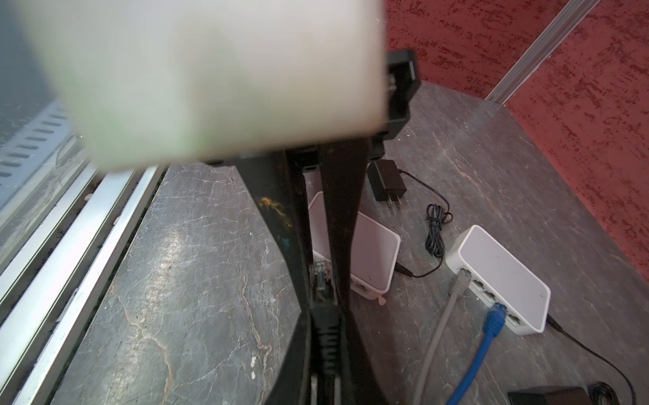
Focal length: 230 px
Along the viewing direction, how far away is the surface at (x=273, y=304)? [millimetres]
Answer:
199 millimetres
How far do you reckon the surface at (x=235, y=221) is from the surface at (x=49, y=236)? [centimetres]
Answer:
14.2 centimetres
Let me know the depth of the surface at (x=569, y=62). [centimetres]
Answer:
52.5 centimetres
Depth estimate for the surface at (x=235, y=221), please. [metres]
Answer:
0.233 metres
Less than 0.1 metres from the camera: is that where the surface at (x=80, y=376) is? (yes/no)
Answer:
no
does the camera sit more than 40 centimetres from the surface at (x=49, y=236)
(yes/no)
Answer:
no
